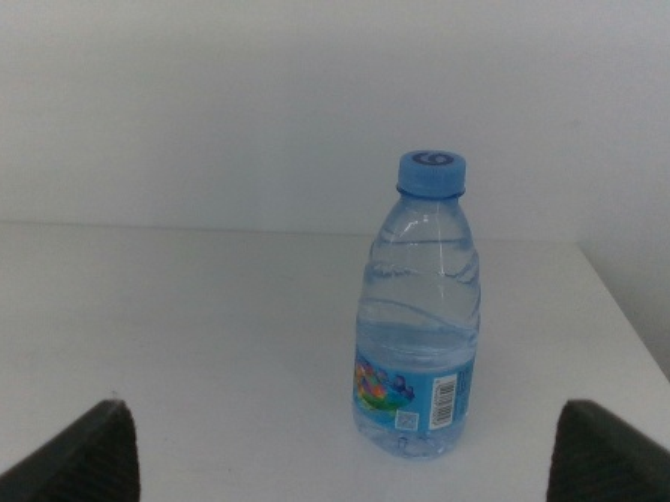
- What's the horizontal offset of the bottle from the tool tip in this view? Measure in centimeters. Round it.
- Taken left-right from the claw, the bottle is located 5 cm to the right.
